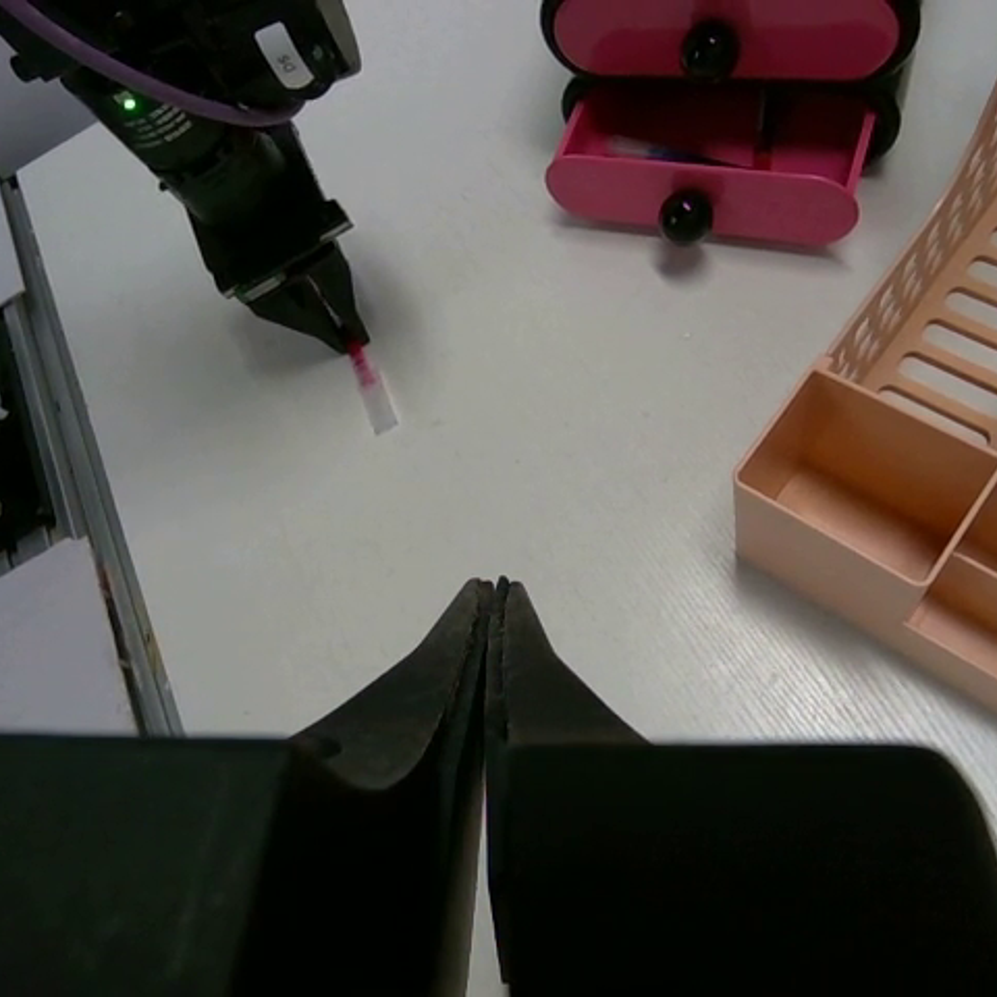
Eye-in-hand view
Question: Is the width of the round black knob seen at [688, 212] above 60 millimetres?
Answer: No

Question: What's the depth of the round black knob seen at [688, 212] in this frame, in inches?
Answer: About 17.5 inches

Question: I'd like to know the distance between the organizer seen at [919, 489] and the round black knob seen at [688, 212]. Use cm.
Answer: About 19.6 centimetres

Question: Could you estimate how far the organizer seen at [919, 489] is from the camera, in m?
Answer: About 0.360 metres

